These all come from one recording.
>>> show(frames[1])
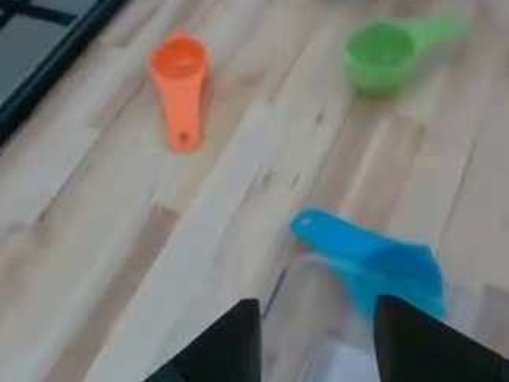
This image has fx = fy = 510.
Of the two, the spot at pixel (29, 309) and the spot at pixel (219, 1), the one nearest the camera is the spot at pixel (29, 309).
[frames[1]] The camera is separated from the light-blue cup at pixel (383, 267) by 15.5 in.
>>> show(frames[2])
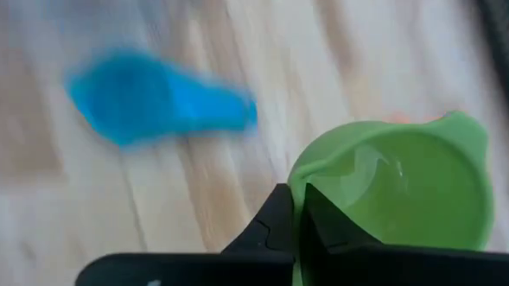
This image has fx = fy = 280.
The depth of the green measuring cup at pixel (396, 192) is 4.8 in.
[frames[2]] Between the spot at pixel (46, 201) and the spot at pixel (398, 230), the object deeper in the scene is the spot at pixel (46, 201).
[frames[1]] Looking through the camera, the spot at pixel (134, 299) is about 17.0 in away.
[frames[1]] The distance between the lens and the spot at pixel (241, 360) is 2.9 in.
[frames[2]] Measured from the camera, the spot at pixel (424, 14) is 13.1 in away.
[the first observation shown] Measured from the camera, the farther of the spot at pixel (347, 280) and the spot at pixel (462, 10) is the spot at pixel (462, 10).
